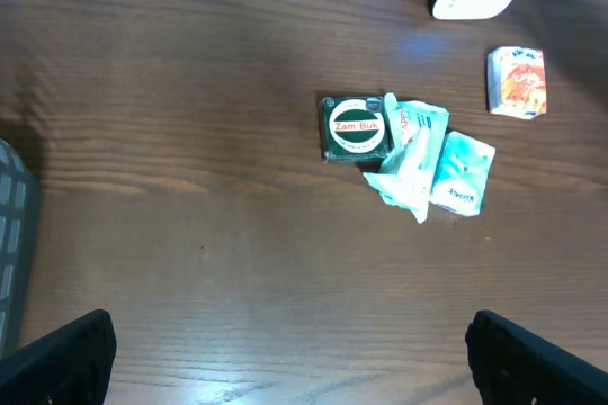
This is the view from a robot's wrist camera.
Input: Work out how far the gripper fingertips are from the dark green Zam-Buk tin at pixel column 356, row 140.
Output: It measures 11 in.
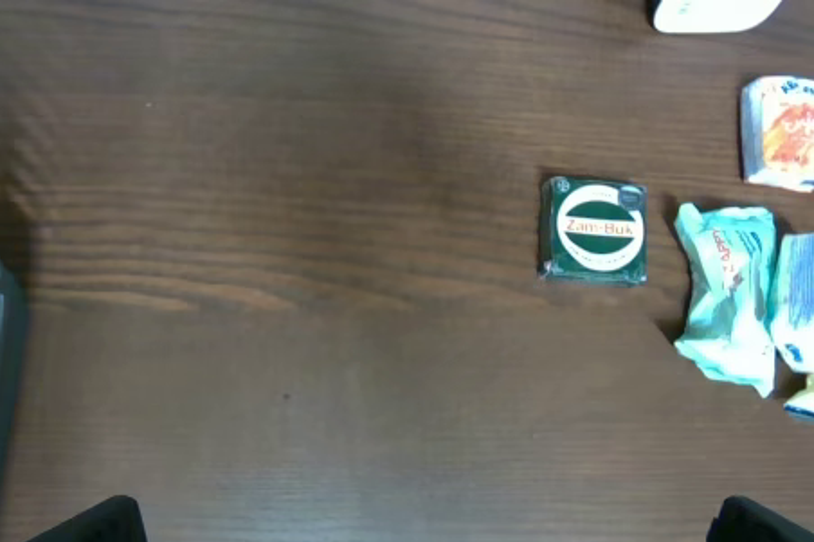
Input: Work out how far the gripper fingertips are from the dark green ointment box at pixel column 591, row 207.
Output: It measures 12 in.
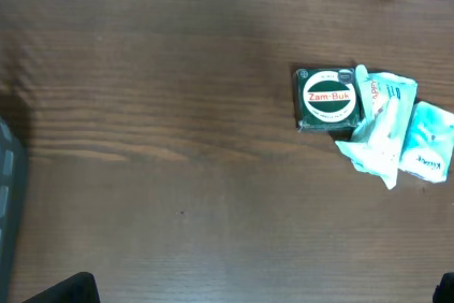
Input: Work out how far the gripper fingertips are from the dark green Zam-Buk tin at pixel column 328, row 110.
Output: It measures 11 in.
